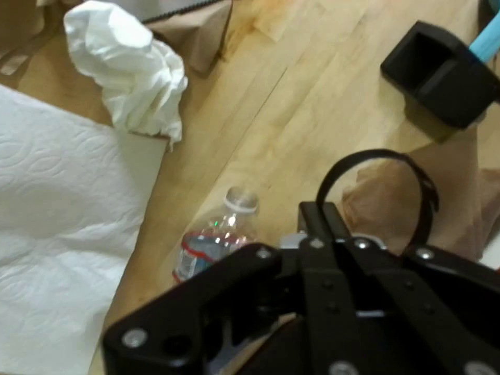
Estimate the actual length of the black box. Give it in millimetres.
=> Approx. 89 mm.
I'd like the distance from the camera to the black box. Give it in millimetres.
=> Approx. 289 mm.
